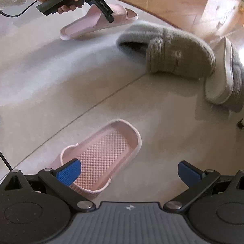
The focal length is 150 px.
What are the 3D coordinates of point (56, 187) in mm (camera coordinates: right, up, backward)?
(-34, -33, -69)

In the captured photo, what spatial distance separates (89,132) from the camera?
0.940ft

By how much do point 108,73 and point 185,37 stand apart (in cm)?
20.3

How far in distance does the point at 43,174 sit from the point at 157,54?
31.7 cm

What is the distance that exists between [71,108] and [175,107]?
0.217 m

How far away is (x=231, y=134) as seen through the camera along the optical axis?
0.977 ft

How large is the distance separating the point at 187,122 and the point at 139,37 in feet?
0.723

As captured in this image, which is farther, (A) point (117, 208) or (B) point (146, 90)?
(B) point (146, 90)

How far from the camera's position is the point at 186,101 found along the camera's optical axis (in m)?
0.322

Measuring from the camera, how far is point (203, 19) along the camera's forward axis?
66.2 cm

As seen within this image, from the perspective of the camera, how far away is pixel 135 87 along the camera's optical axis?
33.2 centimetres

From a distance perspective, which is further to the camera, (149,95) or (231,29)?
(231,29)

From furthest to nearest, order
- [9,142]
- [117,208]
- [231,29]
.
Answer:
[231,29], [9,142], [117,208]

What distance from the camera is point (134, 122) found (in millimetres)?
298

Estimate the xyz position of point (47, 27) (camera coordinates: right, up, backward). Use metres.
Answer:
(-0.278, 0.347, -0.440)

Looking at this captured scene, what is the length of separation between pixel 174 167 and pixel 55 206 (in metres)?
0.250

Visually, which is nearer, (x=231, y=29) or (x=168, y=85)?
(x=168, y=85)

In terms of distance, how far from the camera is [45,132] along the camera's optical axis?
282 mm

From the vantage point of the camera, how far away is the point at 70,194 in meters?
0.064

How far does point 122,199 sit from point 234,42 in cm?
91.3

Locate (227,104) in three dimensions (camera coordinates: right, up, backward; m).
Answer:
(0.244, 0.043, -0.298)

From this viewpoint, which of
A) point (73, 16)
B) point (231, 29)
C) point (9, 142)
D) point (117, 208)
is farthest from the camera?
point (231, 29)

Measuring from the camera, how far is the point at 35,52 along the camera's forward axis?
0.380m
